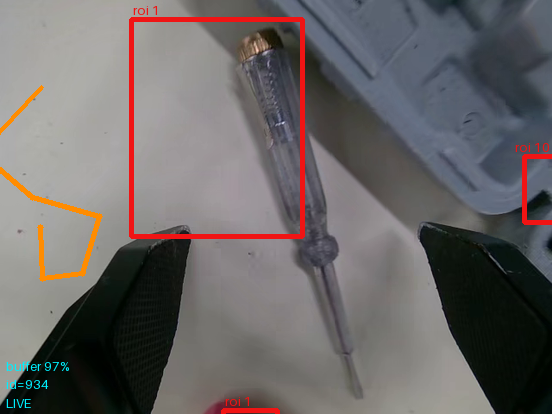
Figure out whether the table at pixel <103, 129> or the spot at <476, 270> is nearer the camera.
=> That's the spot at <476, 270>.
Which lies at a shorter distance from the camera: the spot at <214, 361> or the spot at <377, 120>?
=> Should be the spot at <377, 120>.
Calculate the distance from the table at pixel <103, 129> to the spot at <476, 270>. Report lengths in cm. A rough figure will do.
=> Estimated: 10 cm.
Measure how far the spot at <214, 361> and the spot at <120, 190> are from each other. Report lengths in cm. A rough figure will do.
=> Roughly 6 cm.
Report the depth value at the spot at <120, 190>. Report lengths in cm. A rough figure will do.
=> It's 10 cm away.
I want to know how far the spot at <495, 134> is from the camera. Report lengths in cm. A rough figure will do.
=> It's 9 cm away.
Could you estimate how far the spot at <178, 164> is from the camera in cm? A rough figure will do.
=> Looks like 10 cm.
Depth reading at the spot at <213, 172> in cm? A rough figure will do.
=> 10 cm or so.
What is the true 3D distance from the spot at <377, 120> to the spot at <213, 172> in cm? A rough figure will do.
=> Around 5 cm.
